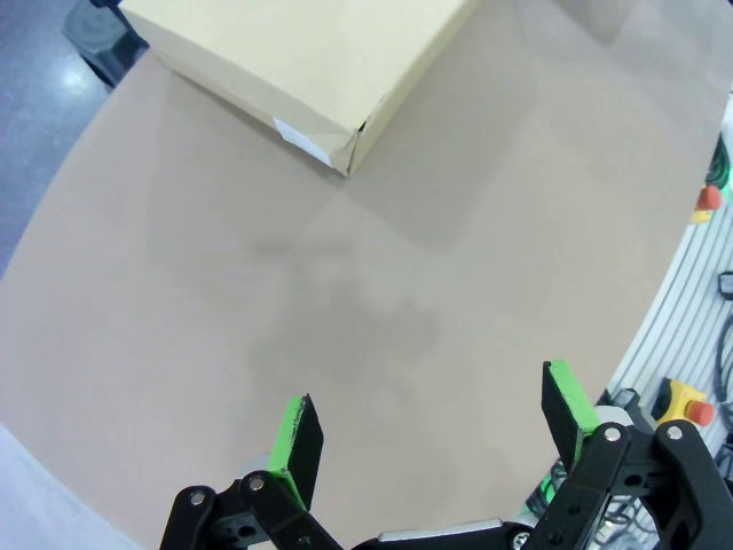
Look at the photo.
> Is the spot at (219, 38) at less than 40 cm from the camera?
yes
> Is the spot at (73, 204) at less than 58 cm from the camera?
yes
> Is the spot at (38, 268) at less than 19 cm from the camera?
no
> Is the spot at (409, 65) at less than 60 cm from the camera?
yes
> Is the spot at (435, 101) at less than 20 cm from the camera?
no
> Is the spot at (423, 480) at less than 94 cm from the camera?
yes
